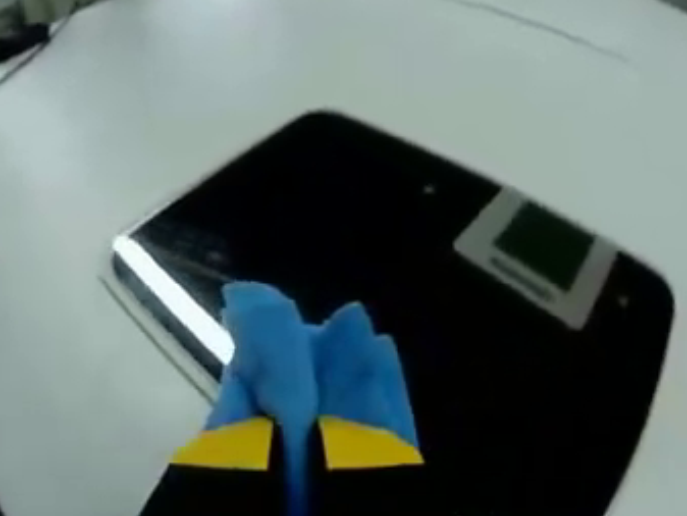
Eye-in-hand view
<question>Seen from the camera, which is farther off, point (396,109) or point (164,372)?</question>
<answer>Point (396,109).</answer>
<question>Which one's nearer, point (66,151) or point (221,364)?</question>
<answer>Point (221,364).</answer>
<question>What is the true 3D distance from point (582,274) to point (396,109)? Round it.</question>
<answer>0.15 metres.</answer>
